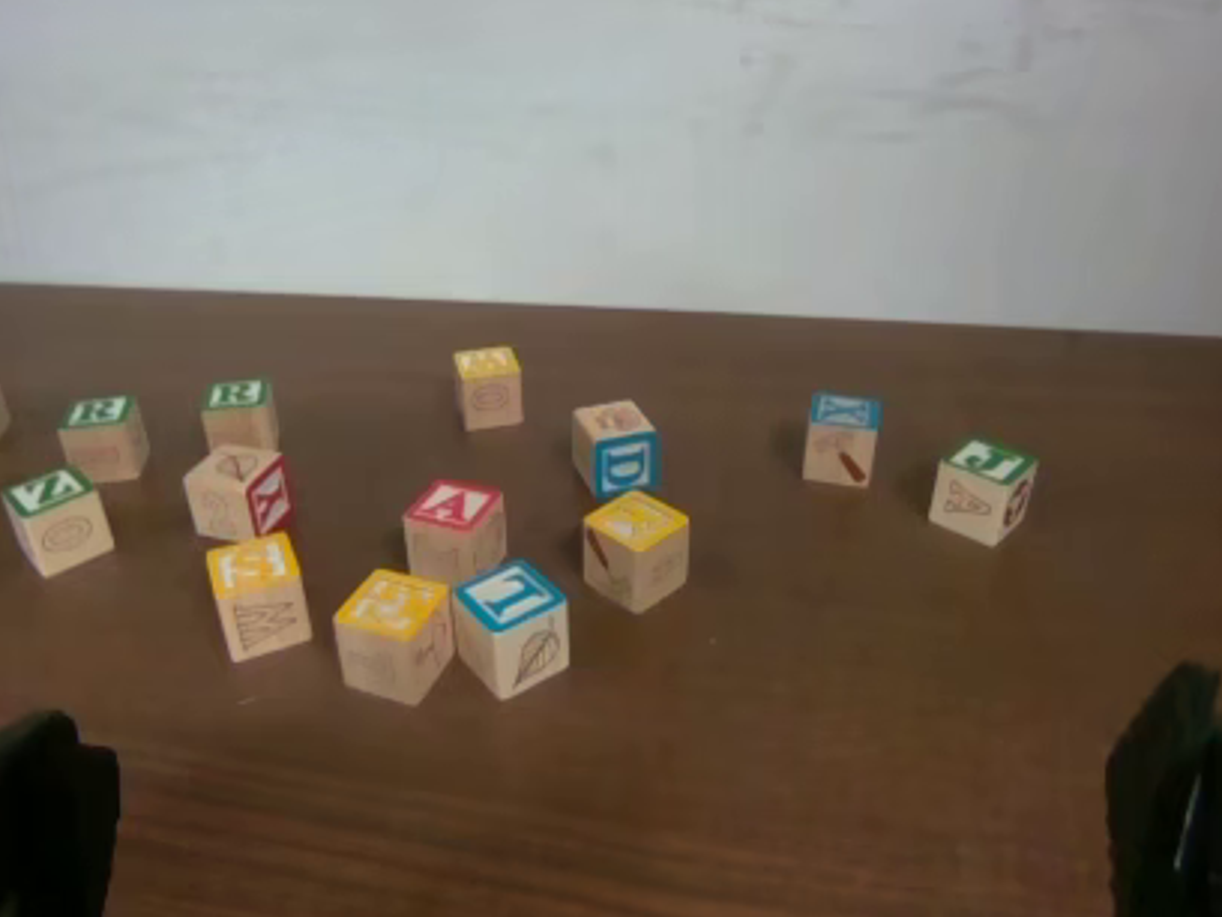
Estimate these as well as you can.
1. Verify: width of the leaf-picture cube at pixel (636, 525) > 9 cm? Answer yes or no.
No.
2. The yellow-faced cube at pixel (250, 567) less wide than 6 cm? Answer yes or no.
Yes.
